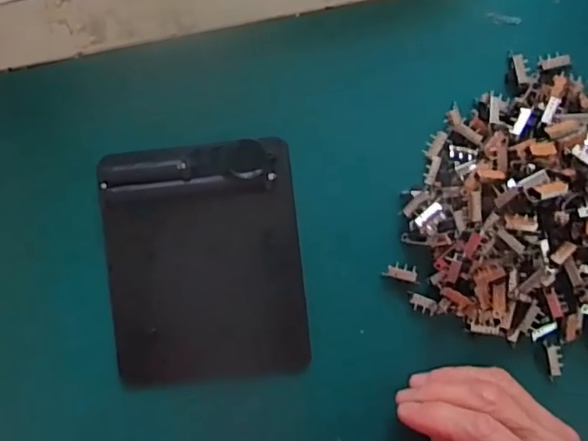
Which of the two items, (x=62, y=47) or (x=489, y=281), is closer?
(x=489, y=281)

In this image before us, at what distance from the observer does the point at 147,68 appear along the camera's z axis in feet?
1.103

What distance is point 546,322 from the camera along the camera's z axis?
315 millimetres

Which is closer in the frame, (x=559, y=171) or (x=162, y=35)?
(x=559, y=171)

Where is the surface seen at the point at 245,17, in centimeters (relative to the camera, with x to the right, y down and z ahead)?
(-2.8, -11.8, 33.2)

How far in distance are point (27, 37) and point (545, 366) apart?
1.157 ft

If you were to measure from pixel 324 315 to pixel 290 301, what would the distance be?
0.021 metres

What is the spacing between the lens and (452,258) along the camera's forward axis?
303 millimetres

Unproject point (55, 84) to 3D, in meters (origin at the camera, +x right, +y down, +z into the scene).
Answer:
(-0.140, -0.080, 0.334)

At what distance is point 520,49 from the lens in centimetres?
32.3

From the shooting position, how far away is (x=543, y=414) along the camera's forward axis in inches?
11.45

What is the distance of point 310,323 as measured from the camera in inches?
12.90

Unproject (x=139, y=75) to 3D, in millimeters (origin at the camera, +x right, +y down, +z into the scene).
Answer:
(-91, -85, 336)

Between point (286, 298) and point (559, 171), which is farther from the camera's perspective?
point (286, 298)

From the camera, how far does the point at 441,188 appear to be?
313 mm

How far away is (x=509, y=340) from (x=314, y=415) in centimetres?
11.8

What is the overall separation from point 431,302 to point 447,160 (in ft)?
0.263

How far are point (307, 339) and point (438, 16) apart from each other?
202 millimetres

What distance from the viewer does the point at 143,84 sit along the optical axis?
13.25 inches

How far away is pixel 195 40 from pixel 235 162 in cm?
8.0

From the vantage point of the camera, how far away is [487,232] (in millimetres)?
298
